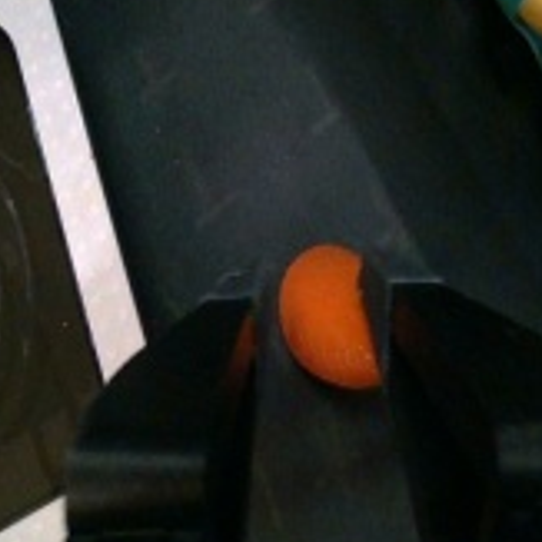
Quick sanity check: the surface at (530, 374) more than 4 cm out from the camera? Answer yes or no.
Yes.

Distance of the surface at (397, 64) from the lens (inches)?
7.1 in.

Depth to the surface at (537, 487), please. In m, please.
0.071 m.

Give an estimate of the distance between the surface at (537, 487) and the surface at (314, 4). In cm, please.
14.8 cm.

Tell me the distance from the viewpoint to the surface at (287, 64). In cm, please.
18.2 cm.

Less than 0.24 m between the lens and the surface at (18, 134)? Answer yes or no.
Yes.

